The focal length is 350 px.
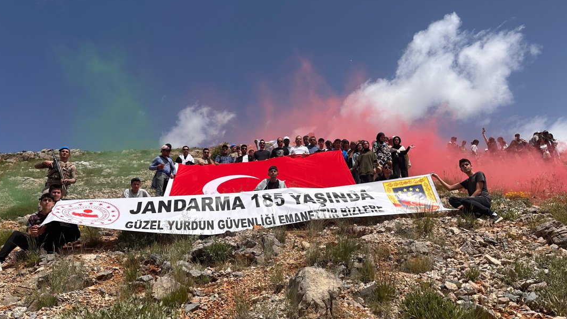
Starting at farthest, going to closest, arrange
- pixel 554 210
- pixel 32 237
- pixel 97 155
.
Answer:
pixel 97 155 > pixel 554 210 > pixel 32 237

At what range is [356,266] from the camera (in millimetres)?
5251

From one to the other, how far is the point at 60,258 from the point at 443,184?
828cm

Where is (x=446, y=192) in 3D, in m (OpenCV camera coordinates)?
(5.43, 1.11, 11.58)

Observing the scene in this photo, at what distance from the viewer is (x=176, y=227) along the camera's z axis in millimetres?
7174

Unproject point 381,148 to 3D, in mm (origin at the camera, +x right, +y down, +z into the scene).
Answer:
(3122, -336, 11167)

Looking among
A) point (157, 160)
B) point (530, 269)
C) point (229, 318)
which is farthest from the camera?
point (157, 160)

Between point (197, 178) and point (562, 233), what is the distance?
28.4 ft

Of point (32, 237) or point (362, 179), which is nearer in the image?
point (32, 237)

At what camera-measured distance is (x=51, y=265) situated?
587 cm

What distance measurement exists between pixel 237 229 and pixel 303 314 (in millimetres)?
3801

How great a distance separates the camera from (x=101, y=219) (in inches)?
275

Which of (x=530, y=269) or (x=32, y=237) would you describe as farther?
(x=32, y=237)

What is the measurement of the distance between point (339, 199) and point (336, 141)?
374cm

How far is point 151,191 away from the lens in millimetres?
13791

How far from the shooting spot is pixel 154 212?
293 inches

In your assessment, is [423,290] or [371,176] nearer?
[423,290]

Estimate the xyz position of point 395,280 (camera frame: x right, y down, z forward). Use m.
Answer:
(1.53, 1.66, 4.73)

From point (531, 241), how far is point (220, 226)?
604cm

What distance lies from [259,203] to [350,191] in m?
2.40

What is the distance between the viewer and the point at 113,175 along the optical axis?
2110cm

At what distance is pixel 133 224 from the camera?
23.2 ft

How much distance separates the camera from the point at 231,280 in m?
5.18
